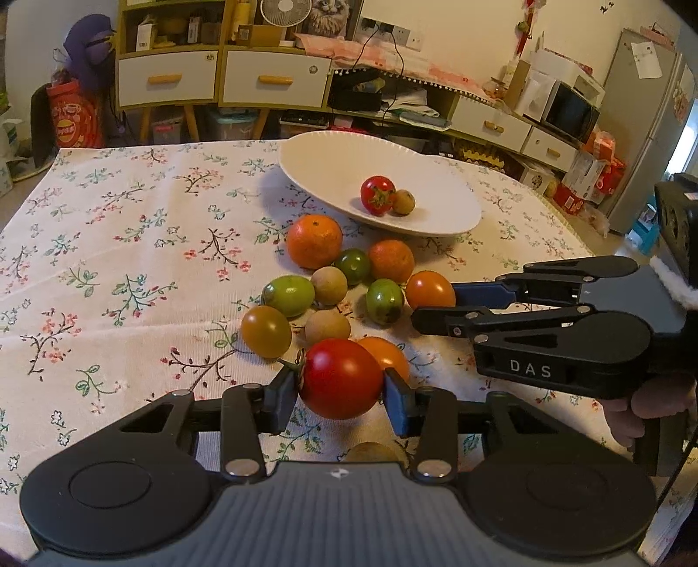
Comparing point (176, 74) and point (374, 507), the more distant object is point (176, 74).
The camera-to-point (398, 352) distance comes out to 7.3 inches.
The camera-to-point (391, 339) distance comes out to 8.7 inches.
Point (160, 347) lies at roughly 7.0 inches from the camera.
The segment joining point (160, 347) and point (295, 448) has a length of 4.0 inches.
